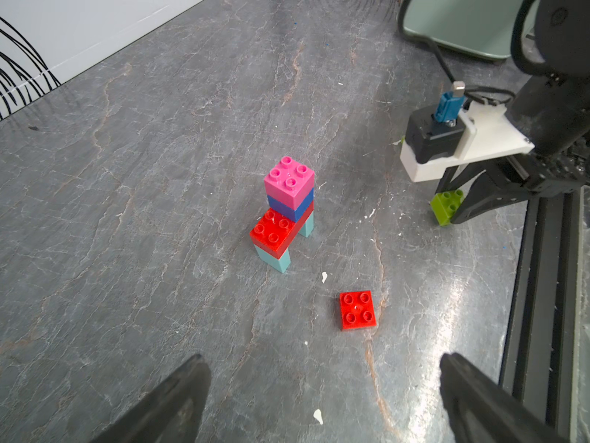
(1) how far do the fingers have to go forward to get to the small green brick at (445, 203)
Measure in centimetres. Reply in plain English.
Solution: Roughly 20.4 cm ahead of the tips.
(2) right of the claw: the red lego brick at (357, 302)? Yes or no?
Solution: Yes.
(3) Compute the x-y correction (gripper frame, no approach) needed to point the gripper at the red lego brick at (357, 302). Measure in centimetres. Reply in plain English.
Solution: The sideways and vertical offset from the gripper's axis to the red lego brick at (357, 302) is 3.2 cm to the right and 8.5 cm down.
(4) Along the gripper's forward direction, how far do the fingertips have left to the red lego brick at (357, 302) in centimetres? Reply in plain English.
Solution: Roughly 12.0 cm.
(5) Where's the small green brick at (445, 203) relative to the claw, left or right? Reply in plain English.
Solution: That's right.
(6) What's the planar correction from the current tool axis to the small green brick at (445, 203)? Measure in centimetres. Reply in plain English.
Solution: It's 14.1 cm to the right and 2.3 cm down.
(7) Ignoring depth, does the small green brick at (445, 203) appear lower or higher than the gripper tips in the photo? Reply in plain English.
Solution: The small green brick at (445, 203) is higher in the photo.
